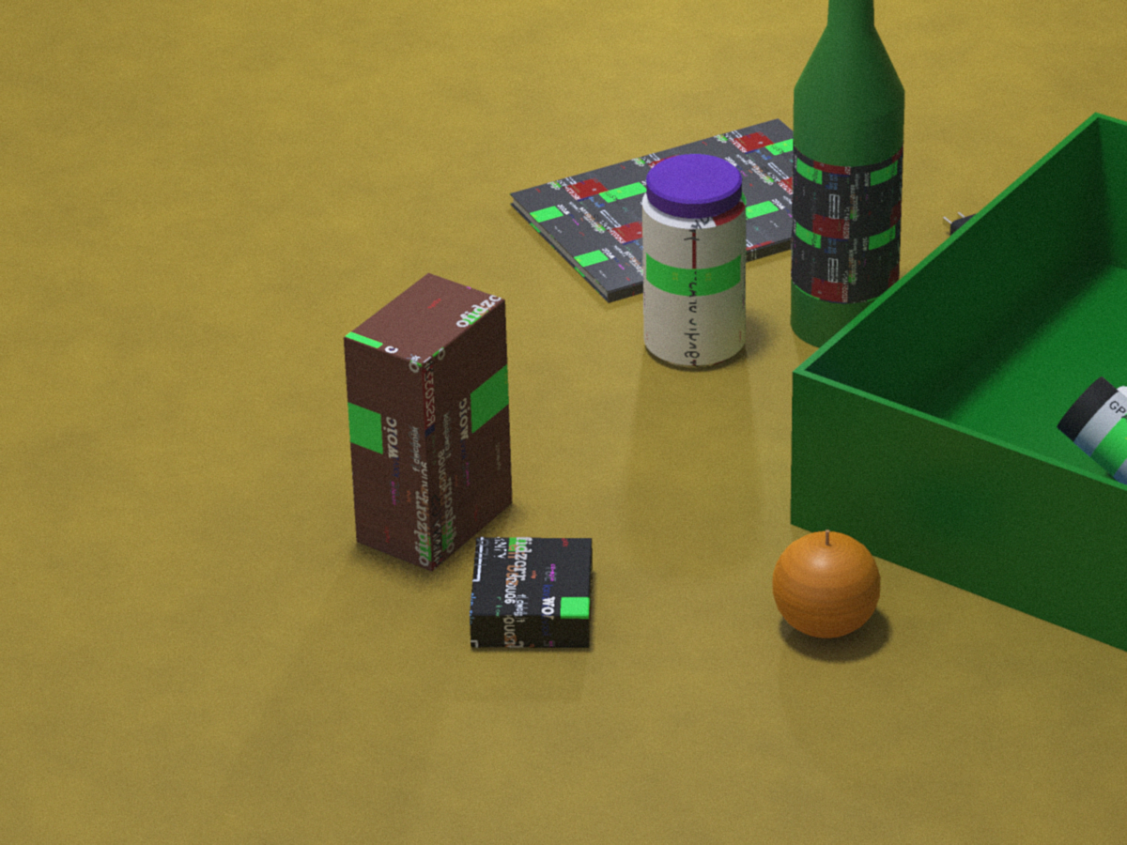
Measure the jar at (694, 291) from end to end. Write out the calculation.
True size ≈ 14.8 cm
Opposite edges: (694, 154), (694, 367)
Size in pixels = 367 - 154 = 213 px
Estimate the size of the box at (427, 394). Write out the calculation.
True size ≈ 18.9 cm
Opposite edges: (423, 277), (433, 569)
Size in pixels = √((433 - 423)² + (569 - 277)²) = 292 px
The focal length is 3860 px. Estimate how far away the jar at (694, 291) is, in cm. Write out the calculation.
Distance from the camera = focal length · true size / size in pixels = 3860 · 14.8 / 213 = 268.2 cm
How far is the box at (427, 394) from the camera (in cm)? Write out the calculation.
Distance from the camera = focal length · true size / size in pixels = 3860 · 18.9 / 292 = 249.8 cm
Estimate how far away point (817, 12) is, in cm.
311.8
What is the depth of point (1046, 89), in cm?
300.5
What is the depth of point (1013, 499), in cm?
240.6
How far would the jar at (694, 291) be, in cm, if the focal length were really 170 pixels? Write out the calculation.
Distance from the camera = focal length · true size / size in pixels = 170 · 14.8 / 213 = 11.8 cm
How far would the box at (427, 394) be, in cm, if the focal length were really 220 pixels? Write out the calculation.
Distance from the camera = focal length · true size / size in pixels = 220 · 18.9 / 292 = 14.2 cm
